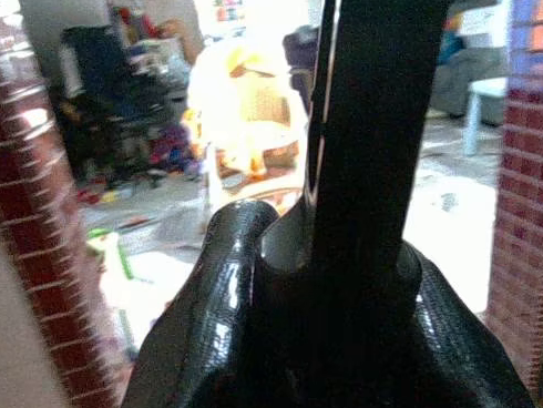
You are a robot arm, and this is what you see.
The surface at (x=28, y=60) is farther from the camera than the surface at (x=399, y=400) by 591 mm.
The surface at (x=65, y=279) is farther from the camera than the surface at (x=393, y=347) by 585 mm.
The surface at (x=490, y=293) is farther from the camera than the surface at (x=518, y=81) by 189 mm.
